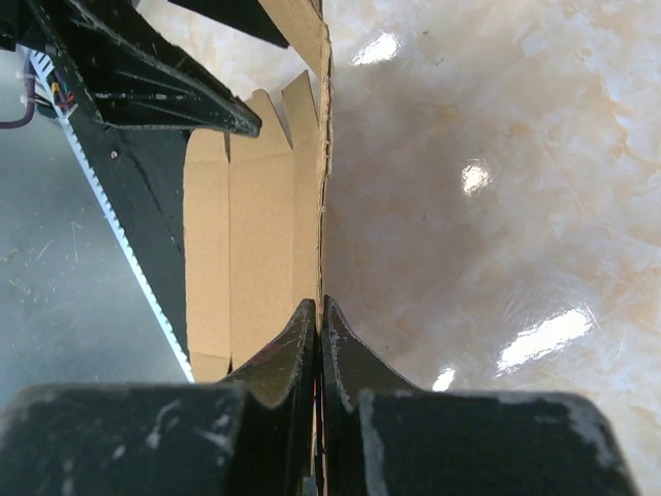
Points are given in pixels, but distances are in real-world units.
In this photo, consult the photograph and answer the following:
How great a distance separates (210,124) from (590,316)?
26.2cm

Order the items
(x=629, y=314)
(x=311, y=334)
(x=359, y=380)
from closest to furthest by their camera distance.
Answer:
(x=359, y=380), (x=311, y=334), (x=629, y=314)

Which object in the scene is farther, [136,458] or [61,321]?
[61,321]

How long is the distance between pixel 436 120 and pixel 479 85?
0.036m

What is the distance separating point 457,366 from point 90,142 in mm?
415

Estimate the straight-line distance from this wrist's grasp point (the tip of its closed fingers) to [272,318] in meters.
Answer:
0.180

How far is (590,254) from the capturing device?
259 mm

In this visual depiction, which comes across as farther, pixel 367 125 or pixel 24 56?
pixel 24 56

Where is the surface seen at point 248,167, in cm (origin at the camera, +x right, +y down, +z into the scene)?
(-6.6, -6.7, 32.6)

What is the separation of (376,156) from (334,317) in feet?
0.693

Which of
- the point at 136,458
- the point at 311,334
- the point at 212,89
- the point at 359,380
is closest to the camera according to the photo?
the point at 136,458

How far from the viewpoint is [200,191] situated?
356 millimetres

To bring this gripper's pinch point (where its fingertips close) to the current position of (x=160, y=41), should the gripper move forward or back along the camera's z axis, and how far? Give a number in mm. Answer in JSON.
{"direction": "forward", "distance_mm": 23}

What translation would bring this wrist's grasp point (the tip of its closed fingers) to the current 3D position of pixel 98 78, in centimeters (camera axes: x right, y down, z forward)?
(-10.4, -10.0, 3.6)

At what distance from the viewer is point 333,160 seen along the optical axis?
0.321 meters

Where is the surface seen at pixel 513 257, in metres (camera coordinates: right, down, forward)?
(0.126, 0.004, 0.276)

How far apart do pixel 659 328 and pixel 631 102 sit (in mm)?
139

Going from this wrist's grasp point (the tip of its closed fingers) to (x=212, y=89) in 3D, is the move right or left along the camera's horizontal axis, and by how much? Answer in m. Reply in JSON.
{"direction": "left", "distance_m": 0.053}

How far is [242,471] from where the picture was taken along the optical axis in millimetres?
31

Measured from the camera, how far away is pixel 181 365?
0.395 m

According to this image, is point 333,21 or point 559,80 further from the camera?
point 333,21

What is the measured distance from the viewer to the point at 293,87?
1.020 ft

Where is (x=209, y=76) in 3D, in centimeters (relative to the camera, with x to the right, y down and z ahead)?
(-5.7, -8.2, 19.0)

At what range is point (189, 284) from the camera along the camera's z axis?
0.372 m

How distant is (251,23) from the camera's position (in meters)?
0.236

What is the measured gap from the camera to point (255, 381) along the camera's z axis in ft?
0.251

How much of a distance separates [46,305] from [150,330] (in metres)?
0.158
